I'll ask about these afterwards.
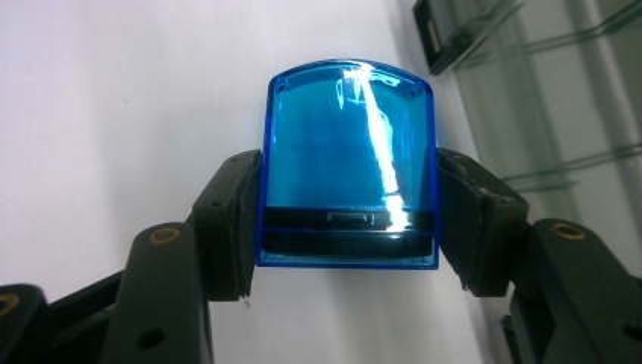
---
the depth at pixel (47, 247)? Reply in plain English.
Pixel (47, 247) has a depth from the camera of 11.8 centimetres.
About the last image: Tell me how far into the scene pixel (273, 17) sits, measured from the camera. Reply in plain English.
The photo places pixel (273, 17) at a depth of 12.8 centimetres.
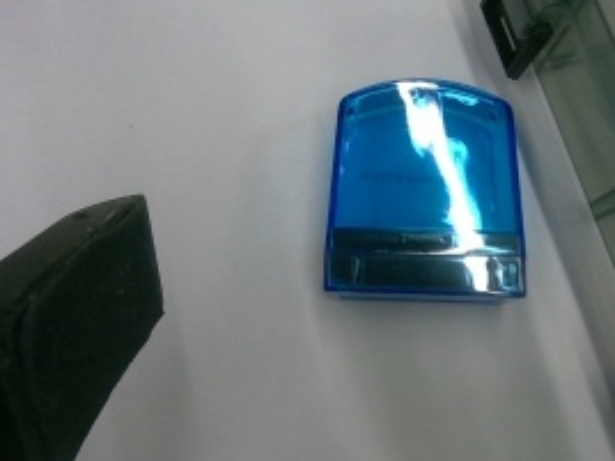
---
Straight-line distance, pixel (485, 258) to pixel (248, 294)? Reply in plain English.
The direct distance between pixel (485, 258) and pixel (248, 294) works out to 6.5 centimetres.
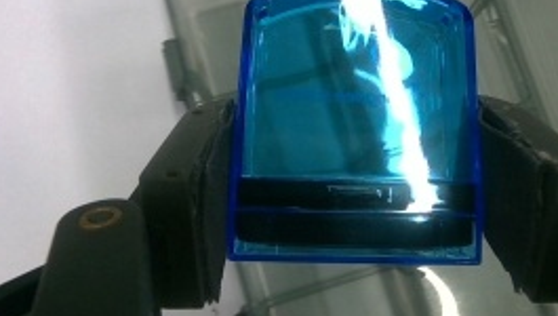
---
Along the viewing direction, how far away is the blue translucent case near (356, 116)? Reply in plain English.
From where the picture was taken, the blue translucent case near (356, 116) is about 8.7 centimetres away.
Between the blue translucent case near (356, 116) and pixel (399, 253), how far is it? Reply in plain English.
Between pixel (399, 253) and the blue translucent case near (356, 116), the distance is 2.7 centimetres.
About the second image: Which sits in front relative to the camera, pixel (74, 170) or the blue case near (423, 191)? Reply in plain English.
Pixel (74, 170) and the blue case near (423, 191) differ in depth, and the closer of them is the blue case near (423, 191).
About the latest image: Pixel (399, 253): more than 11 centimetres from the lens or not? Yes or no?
no
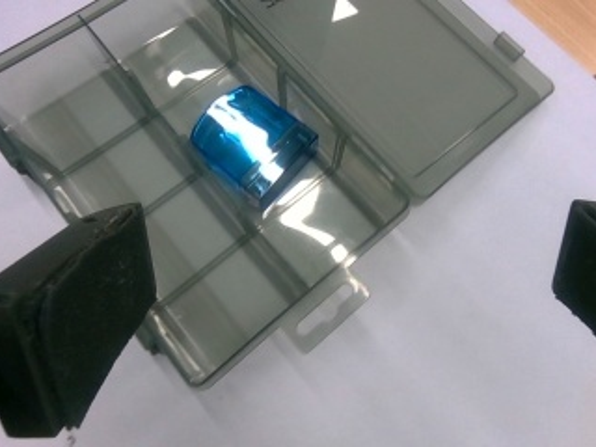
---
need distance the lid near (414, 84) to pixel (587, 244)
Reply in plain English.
Pixel (587, 244) lies at a distance from the lid near (414, 84) of about 20.3 centimetres.
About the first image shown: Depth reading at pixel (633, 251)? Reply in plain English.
Pixel (633, 251) sits 12.0 centimetres from the camera.
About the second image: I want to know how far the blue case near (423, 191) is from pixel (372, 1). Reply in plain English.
Between the blue case near (423, 191) and pixel (372, 1), the distance is 7.3 centimetres.
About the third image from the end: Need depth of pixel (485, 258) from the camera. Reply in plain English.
The range from the camera to pixel (485, 258) is 12.0 centimetres.
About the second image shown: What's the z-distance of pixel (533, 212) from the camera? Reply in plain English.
The camera sees pixel (533, 212) at a depth of 13.8 centimetres.
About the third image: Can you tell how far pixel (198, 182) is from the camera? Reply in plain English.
As far as I can tell, pixel (198, 182) is 7.5 centimetres from the camera.
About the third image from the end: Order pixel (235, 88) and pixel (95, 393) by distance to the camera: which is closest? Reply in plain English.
Between pixel (95, 393) and pixel (235, 88), the nearer to the camera turns out to be pixel (95, 393).
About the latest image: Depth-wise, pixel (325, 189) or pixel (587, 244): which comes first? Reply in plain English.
In the depth comparison of pixel (325, 189) and pixel (587, 244), the closer one is pixel (587, 244).
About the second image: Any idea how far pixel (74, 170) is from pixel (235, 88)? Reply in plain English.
In the real scene, pixel (74, 170) and pixel (235, 88) are separated by 5.3 centimetres, point to point.
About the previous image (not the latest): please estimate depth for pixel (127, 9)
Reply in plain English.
Along the camera's viewing axis, pixel (127, 9) is 23.3 centimetres out.
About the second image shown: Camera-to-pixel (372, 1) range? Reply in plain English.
Pixel (372, 1) sits 15.9 centimetres from the camera.
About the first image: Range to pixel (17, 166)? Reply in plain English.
Pixel (17, 166) has a depth from the camera of 12.1 centimetres.
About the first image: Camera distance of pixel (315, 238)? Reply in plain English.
In camera coordinates, pixel (315, 238) has a depth of 8.8 centimetres.
